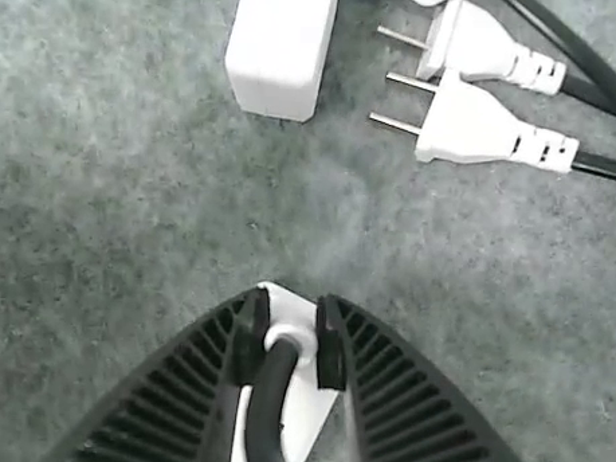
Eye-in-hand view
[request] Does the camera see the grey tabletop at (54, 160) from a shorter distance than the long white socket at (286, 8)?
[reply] Nope
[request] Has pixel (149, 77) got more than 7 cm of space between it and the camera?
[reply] Yep
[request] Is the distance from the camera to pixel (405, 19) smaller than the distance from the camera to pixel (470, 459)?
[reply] Nope
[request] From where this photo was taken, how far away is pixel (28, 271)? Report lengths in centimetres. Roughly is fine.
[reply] From the viewpoint of this photo, pixel (28, 271) is 16 cm away.
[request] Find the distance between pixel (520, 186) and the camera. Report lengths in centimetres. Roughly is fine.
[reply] The distance between the camera and pixel (520, 186) comes out to 16 cm.
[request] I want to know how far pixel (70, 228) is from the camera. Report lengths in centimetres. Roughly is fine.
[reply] Looking through the camera, pixel (70, 228) is about 16 cm away.
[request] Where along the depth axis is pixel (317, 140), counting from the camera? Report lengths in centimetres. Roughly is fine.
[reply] Pixel (317, 140) appears at a camera distance of 17 cm.
